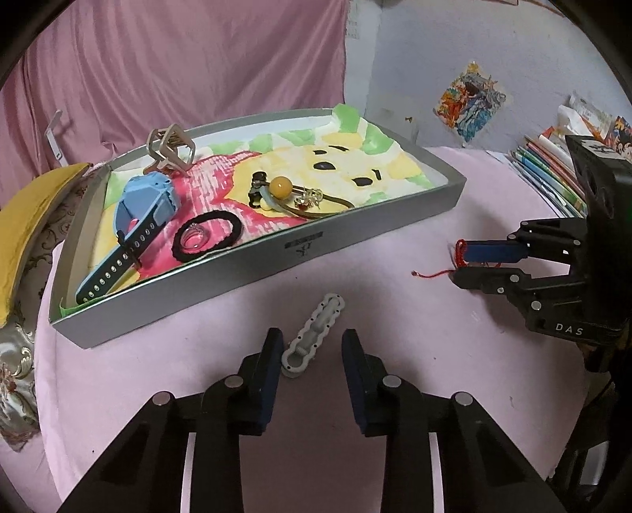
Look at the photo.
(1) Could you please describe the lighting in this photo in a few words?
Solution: Soft, fairly even indoor light
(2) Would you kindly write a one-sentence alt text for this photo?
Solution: Black robot grippers reach over a pink-covered table holding a pale clip-like item and a shallow grey box of accessories.
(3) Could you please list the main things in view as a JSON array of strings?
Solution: ["black grippers", "shallow grey box", "colourful cloth with a yellow cartoon face", "blue watch", "black band", "beige claw clip", "bracelet with a yellow bead", "white chain-like item", "red string", "stack of books", "picture on the wall", "yellow cushion", "pink curtain", "pink table cover"]
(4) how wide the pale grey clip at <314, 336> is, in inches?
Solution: 0.5in
